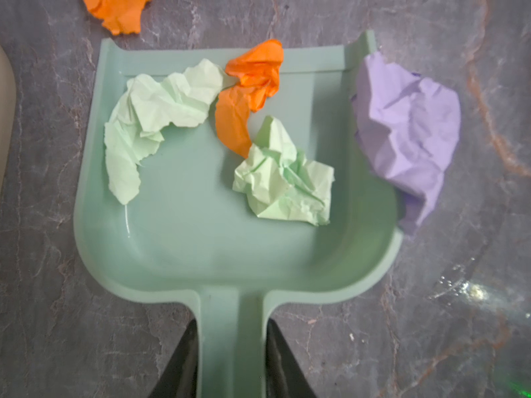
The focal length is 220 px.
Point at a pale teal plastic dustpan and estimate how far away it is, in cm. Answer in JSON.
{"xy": [183, 246], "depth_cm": 12.0}
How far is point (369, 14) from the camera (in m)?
0.131
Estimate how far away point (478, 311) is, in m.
0.143
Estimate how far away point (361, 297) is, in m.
0.142
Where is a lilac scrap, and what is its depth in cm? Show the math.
Position in the image: (407, 111)
Endpoints: (357, 130), (449, 163)
Size in pixels = sqrt((449 - 357)**2 + (163 - 130)**2) = 98 px
Physical size ~ 4.3 cm
Distance = focal length * physical size / size in pixels = 220 * 4.3 / 98 = 9.7 cm
